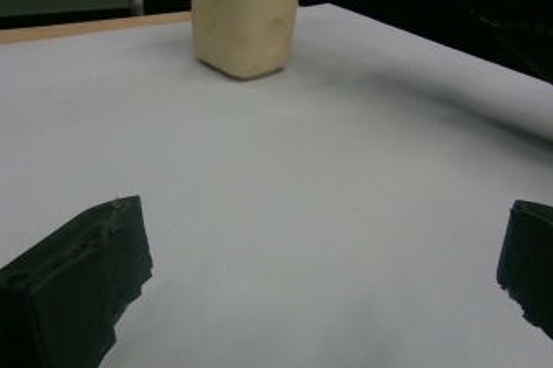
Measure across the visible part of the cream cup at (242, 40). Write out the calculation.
Physical size ~ 9.7 cm
Edge pixels: (193, 40), (291, 40)
Size in the image = 291 - 193 = 98 px
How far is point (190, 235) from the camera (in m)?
0.20
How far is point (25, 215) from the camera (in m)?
0.19
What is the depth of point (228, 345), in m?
0.16
